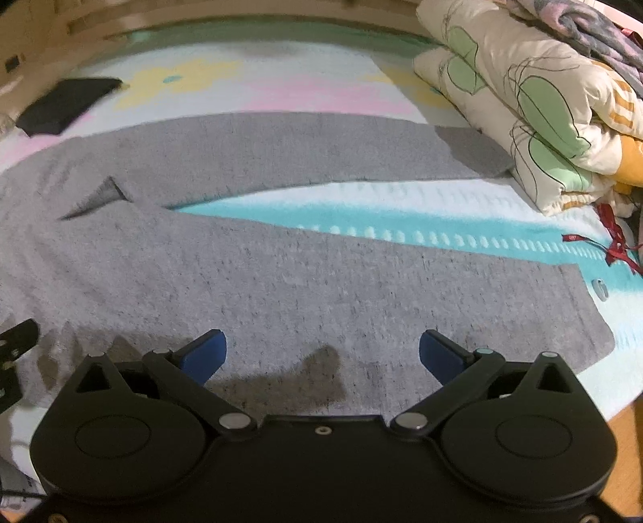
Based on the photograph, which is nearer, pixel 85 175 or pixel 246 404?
pixel 246 404

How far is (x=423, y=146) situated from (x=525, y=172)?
0.16 m

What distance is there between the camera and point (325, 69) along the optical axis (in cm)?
55.3

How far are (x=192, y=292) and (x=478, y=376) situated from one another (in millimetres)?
199

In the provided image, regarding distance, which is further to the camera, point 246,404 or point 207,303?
point 207,303

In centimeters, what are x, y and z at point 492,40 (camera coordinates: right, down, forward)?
(25.6, -36.2, 30.9)

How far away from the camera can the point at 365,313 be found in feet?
0.72

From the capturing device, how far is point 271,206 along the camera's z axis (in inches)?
11.02

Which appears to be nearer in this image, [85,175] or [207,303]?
[207,303]

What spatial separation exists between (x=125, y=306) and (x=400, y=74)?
73.0 centimetres

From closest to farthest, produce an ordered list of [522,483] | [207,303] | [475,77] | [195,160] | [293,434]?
[522,483], [293,434], [207,303], [195,160], [475,77]

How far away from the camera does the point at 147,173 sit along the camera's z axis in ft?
0.95

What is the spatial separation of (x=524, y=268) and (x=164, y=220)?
371 mm

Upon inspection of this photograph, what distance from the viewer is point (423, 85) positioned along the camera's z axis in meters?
0.57

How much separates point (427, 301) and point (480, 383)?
0.17m

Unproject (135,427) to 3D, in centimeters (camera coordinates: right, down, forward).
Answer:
(-4.1, 3.3, 4.8)

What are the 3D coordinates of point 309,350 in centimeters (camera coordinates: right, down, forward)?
(-1.3, 5.4, 19.9)

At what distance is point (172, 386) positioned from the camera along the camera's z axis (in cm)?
6.8

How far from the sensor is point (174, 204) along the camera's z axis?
0.873 feet

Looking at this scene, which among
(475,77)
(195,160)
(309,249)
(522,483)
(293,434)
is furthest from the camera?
(475,77)

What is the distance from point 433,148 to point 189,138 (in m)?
0.34

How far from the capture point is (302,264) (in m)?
0.24

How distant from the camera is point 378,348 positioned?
0.21m
